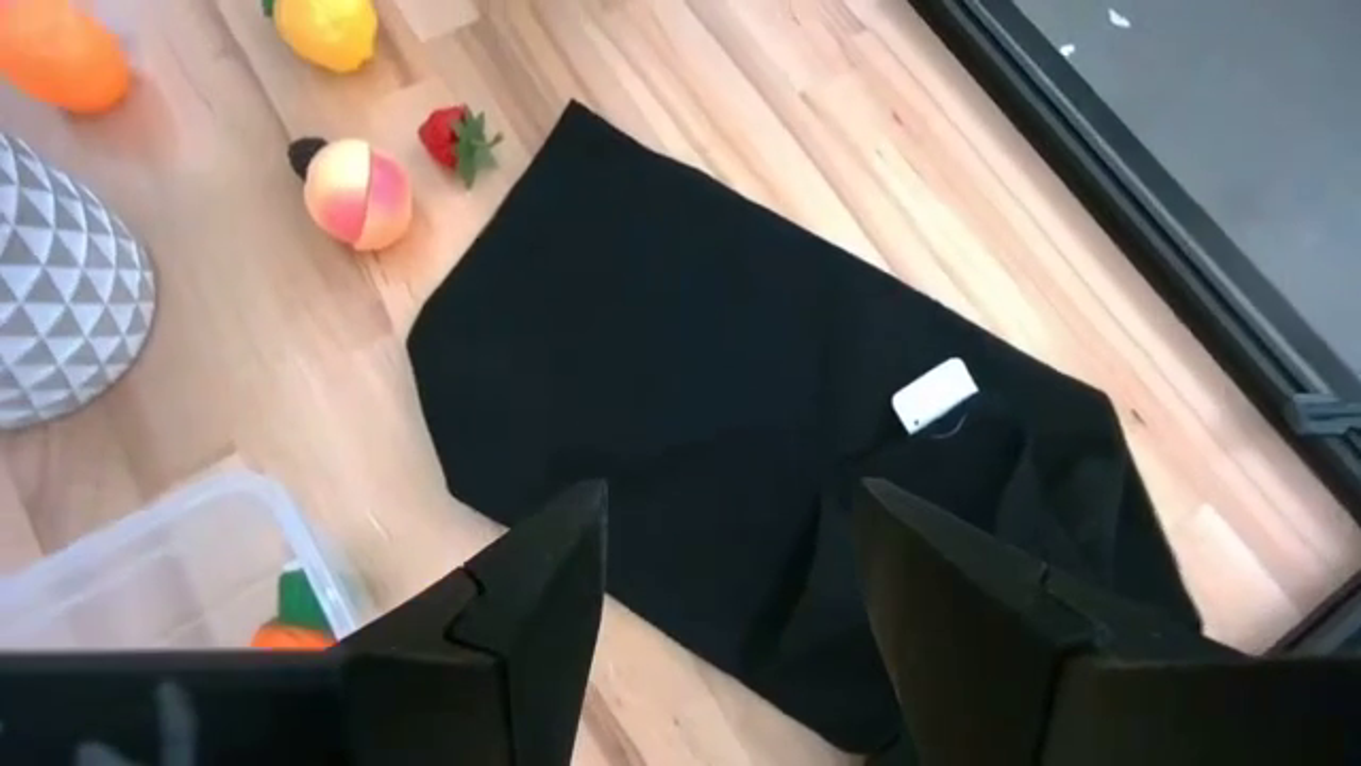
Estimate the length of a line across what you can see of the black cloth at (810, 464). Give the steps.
Actual size ≈ 22.7 cm
Opposite edges: (691, 647), (922, 295)
Size in pixels = sqrt((922 - 691)^2 + (647 - 295)^2) = 421 px
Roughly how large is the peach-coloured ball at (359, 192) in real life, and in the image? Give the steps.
Actual size ≈ 4.8 cm
Opposite edges: (334, 237), (382, 154)
Size in pixels = sqrt((382 - 334)^2 + (237 - 154)^2) = 96 px
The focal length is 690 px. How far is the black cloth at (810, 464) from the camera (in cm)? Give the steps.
Depth = focal length * actual size / size in pixels = 690 * 22.7 / 421 = 37.2 cm
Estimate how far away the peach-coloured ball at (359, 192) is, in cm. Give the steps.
Depth = focal length * actual size / size in pixels = 690 * 4.8 / 96 = 34.5 cm
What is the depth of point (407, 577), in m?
0.325
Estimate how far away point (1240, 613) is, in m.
0.353
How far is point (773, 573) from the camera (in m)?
0.333
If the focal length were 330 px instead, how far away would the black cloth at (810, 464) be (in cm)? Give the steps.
Depth = focal length * actual size / size in pixels = 330 * 22.7 / 421 = 17.8 cm
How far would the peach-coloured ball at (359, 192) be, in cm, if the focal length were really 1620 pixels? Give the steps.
Depth = focal length * actual size / size in pixels = 1620 * 4.8 / 96 = 81.0 cm
